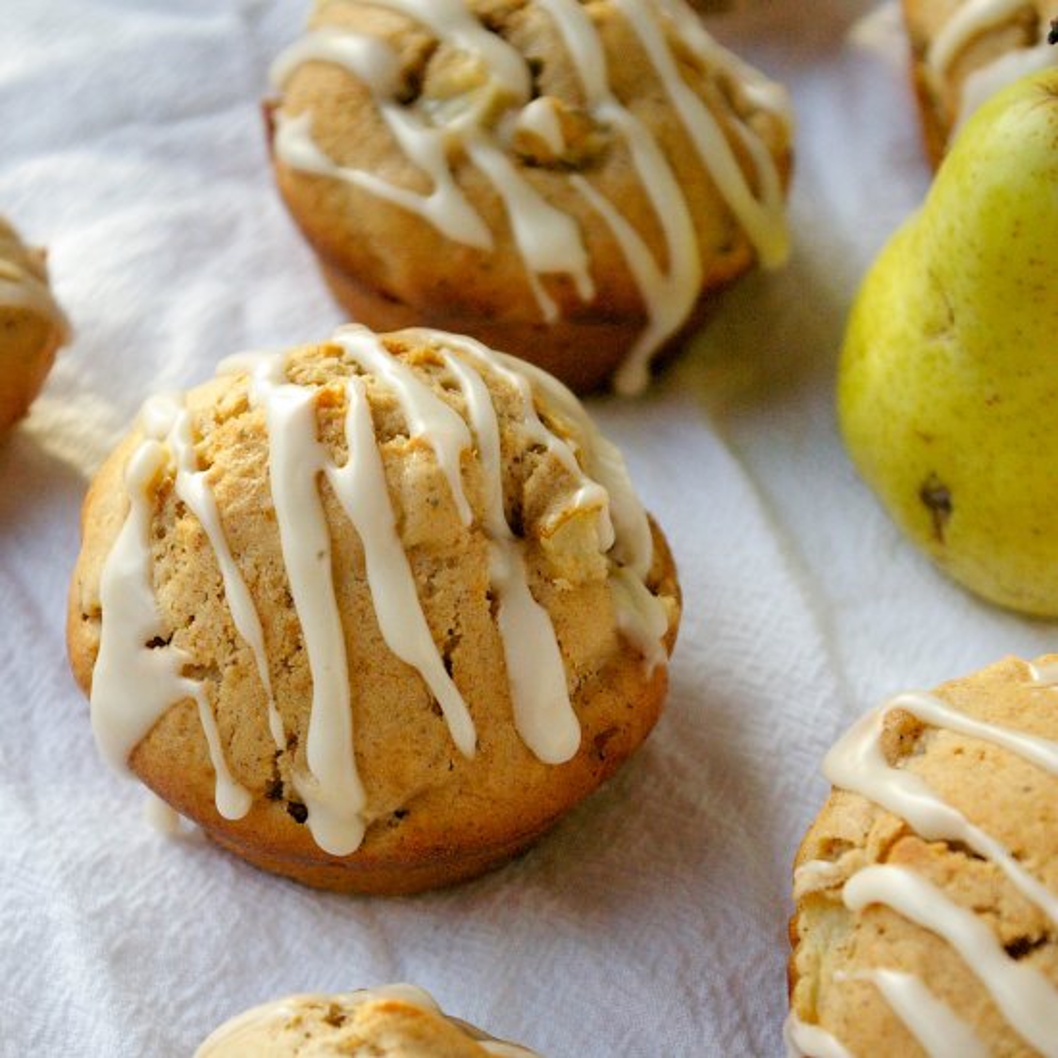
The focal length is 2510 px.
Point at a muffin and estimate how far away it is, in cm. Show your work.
Location: (370, 610)
Opposite edges: (75, 599), (676, 616)
Span in pixels = √((676 − 75)² + (616 − 599)²) = 601 px
Physical span ≈ 7.5 cm
Distance = focal length × physical span ÷ span in pixels = 2510 × 7.5 ÷ 601 = 31.3 cm
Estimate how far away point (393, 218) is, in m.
0.37
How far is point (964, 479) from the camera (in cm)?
35.8
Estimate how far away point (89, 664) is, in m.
0.32
